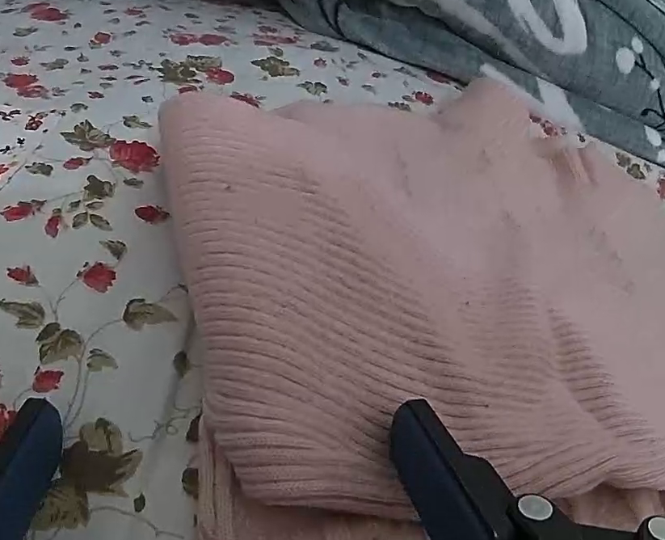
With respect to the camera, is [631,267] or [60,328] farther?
[631,267]

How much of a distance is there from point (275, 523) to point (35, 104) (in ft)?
0.634

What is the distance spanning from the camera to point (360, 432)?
108mm

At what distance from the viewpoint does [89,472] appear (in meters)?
0.095

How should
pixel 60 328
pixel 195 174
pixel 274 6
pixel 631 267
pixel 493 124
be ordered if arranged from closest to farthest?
pixel 60 328 → pixel 195 174 → pixel 631 267 → pixel 493 124 → pixel 274 6

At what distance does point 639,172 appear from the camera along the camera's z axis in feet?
1.164

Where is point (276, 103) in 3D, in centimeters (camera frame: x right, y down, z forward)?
(-2.6, -8.6, 24.5)

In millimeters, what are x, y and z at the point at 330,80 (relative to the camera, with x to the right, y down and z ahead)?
(2, -111, 279)

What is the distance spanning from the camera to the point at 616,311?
0.189 metres

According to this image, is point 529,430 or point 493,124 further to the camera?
point 493,124

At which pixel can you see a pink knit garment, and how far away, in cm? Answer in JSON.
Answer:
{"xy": [477, 296], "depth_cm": 15.8}

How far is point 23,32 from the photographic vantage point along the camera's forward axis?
23.3 centimetres

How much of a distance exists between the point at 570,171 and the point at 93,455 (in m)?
0.282

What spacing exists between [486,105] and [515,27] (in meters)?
0.104

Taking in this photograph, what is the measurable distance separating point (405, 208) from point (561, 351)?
0.242ft

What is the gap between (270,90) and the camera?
0.253 meters

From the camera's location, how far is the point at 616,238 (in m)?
0.239

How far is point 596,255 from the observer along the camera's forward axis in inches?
8.61

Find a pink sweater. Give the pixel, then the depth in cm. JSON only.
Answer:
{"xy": [437, 280], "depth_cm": 15.0}
